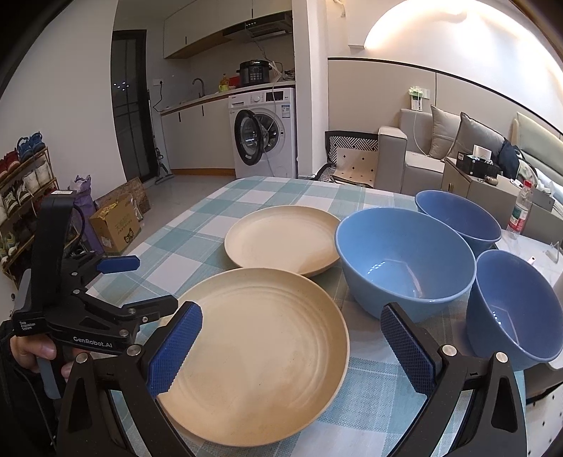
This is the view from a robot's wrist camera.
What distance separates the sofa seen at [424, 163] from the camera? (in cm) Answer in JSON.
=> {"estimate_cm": 130}
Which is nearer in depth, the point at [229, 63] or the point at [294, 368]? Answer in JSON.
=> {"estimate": "point at [294, 368]"}
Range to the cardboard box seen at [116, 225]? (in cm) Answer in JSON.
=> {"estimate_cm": 127}
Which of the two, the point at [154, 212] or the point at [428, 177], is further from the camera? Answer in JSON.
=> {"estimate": "point at [154, 212]"}
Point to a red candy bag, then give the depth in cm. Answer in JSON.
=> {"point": null, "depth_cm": null}
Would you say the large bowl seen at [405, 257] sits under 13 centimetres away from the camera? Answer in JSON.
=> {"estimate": false}
